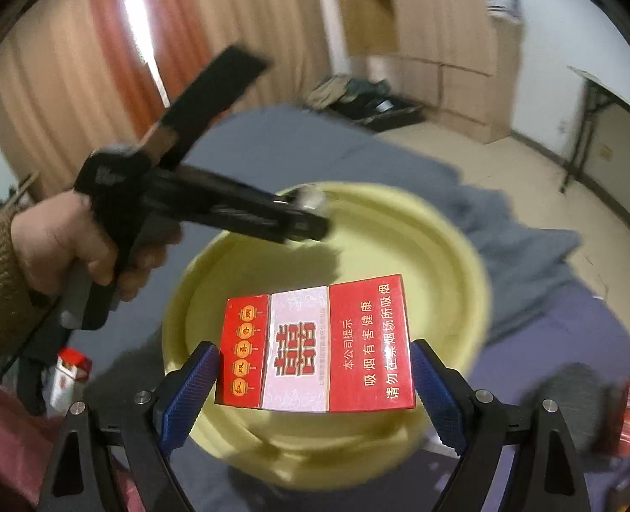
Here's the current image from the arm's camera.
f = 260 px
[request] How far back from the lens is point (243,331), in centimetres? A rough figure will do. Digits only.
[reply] 12
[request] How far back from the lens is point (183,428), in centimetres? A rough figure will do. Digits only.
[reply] 7
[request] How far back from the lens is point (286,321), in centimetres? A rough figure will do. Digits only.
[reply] 12
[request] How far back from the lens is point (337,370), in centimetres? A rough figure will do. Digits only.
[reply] 10
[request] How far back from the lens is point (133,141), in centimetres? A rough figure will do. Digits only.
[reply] 129
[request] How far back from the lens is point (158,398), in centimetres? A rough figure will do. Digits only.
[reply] 7
